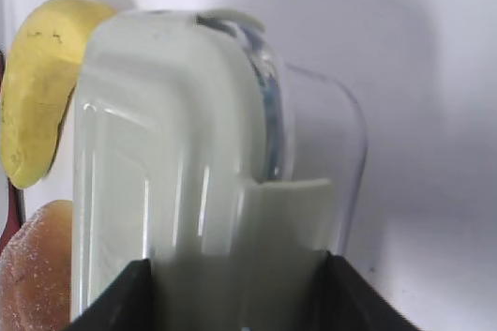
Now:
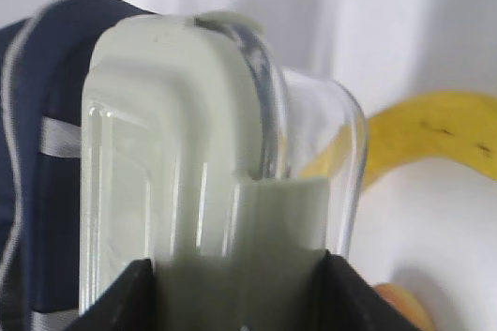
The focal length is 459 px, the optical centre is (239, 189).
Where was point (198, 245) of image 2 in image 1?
moved
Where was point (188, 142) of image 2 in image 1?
moved
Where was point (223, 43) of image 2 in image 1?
moved
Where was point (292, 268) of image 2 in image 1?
moved
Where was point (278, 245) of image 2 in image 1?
moved
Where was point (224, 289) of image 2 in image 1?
moved
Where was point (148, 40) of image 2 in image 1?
moved
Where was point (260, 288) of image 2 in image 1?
moved
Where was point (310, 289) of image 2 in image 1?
on the gripper
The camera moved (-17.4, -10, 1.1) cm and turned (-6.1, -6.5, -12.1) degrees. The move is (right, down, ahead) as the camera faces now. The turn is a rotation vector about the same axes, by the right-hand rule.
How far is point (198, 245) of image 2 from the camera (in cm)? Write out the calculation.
Match in image 1: it moved, so can't triangulate
Depth: about 10.6 cm
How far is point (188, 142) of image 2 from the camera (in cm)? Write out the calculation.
Match in image 1: it moved, so can't triangulate
Depth: about 10.7 cm
